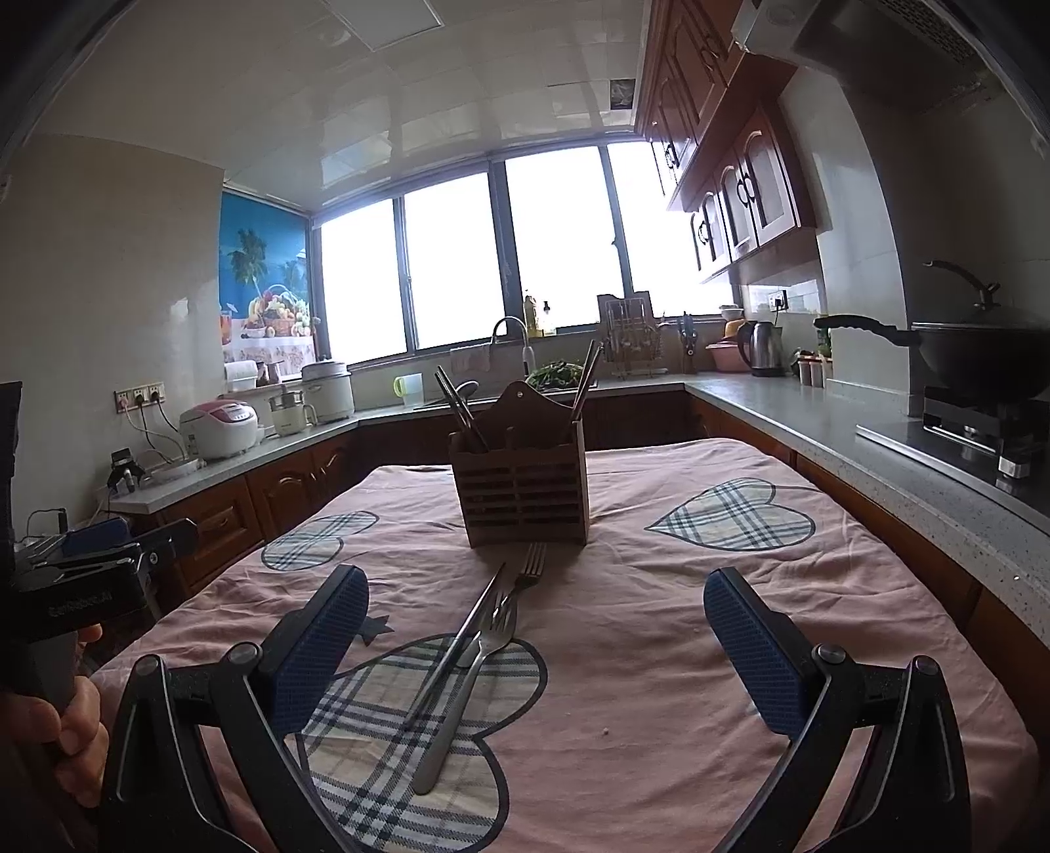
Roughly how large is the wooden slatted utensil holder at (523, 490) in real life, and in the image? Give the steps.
Real size ≈ 18.8 cm
Edges: (511, 383), (523, 540)
Apparent size = √((523 − 511)² + (540 − 383)²) = 157 px
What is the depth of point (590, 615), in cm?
30.8
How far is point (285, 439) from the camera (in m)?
1.414
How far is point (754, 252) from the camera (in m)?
1.125
